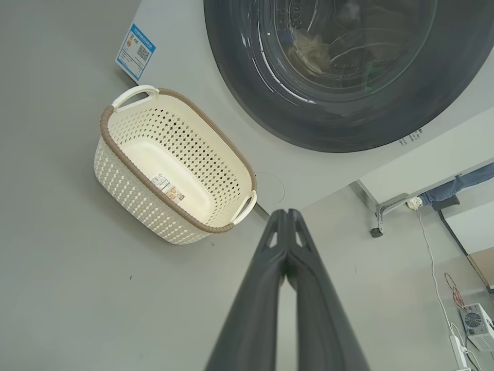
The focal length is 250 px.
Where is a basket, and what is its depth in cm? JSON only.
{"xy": [174, 170], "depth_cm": 60.5}
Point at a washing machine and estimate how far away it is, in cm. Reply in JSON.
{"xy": [324, 79], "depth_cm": 52.7}
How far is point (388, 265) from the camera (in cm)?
133.7
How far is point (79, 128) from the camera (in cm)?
48.9
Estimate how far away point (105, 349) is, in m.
0.366
